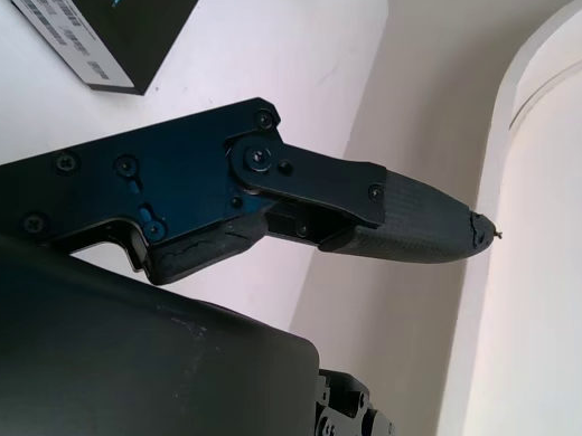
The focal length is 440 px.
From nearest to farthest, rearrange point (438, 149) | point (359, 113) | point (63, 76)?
point (63, 76)
point (359, 113)
point (438, 149)

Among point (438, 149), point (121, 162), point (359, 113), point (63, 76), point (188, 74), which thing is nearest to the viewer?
point (121, 162)

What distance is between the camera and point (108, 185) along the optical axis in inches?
3.07

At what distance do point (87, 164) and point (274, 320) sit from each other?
593 millimetres

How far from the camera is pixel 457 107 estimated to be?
1.124 metres

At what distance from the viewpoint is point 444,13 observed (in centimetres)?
109.8

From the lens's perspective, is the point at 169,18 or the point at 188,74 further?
the point at 188,74

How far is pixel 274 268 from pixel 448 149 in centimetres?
68.4

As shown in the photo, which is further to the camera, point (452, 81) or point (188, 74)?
point (452, 81)

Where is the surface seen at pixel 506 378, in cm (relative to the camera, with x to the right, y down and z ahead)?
(39.6, 29.5, 79.7)

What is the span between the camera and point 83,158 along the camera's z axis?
0.077m

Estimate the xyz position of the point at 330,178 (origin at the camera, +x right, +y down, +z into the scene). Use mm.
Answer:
(8, -8, 95)

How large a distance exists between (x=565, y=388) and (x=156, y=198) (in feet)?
2.949

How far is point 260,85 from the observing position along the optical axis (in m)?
0.471

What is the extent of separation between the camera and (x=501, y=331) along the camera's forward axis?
0.836 m

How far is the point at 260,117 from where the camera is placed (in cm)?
9.3

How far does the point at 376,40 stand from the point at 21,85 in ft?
2.610

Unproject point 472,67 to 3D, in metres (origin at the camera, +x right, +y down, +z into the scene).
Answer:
(0.462, -0.382, 1.128)

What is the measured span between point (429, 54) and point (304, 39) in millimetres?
708

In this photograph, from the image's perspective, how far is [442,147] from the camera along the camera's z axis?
1109 mm

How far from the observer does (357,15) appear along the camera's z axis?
74.5cm

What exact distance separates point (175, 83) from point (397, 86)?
0.913 metres

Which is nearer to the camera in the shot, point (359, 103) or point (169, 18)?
point (169, 18)
